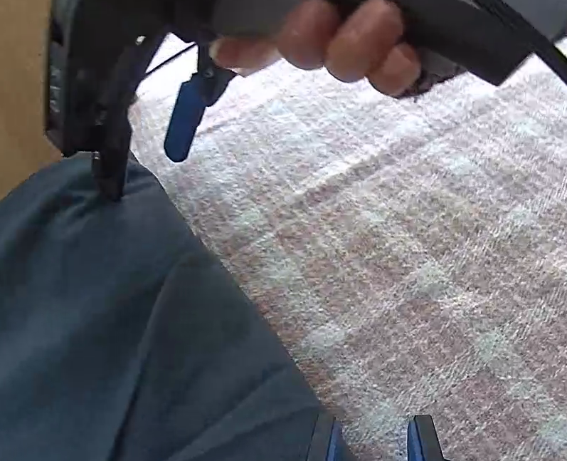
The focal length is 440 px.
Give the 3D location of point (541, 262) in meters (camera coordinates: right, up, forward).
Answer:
(0.106, -0.010, 0.160)

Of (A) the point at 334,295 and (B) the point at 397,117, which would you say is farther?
(B) the point at 397,117

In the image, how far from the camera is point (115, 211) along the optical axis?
225mm

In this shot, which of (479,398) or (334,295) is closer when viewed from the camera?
(479,398)

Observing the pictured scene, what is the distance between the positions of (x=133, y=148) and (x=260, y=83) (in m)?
0.101

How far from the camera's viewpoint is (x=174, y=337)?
0.166 m

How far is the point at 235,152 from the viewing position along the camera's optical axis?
259mm

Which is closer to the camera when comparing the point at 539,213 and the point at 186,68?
the point at 539,213

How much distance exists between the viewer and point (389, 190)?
20.4 cm

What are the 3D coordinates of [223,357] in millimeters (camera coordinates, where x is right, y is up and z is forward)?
(-23, -45, 155)

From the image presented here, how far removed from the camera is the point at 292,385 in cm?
14.0

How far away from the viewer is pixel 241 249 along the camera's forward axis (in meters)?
0.213

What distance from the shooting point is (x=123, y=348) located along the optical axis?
0.558 feet

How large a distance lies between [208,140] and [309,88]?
71 mm

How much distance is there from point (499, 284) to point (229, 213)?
0.137 metres

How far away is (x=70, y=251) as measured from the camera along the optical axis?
8.59 inches

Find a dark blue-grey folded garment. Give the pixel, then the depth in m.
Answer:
(67, 372), 0.171 m

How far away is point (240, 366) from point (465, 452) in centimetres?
8.6
